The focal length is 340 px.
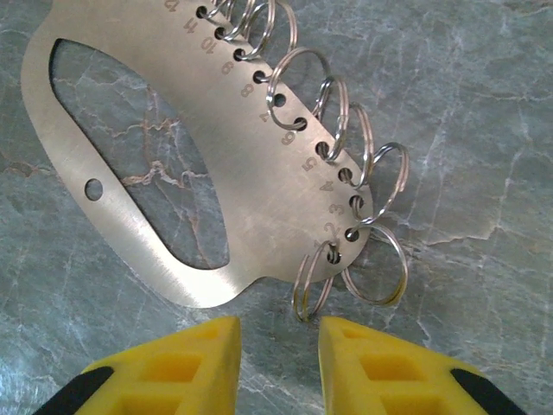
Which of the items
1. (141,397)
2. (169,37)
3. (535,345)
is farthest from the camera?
(169,37)

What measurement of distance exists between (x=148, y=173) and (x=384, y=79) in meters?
0.082

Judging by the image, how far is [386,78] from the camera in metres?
0.098

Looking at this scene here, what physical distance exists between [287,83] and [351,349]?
77 millimetres

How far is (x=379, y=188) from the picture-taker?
0.098 metres

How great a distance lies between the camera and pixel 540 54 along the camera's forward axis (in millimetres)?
89

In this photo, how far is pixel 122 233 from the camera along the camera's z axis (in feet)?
0.388

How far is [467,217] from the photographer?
93 millimetres

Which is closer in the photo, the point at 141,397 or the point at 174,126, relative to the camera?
the point at 141,397

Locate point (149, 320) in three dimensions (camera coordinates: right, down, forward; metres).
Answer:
(-0.045, 0.040, 0.116)

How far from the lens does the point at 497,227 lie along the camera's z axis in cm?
9.1

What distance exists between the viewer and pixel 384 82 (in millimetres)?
98

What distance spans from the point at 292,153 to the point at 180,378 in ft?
0.218

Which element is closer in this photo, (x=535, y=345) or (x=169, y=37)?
(x=535, y=345)

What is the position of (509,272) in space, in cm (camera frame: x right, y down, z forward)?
(6.2, 1.8, 9.0)

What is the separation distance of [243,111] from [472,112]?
2.61 inches

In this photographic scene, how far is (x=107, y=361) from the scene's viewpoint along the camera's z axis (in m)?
0.066

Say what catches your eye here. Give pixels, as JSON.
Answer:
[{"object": "keyring", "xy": [301, 124]}]
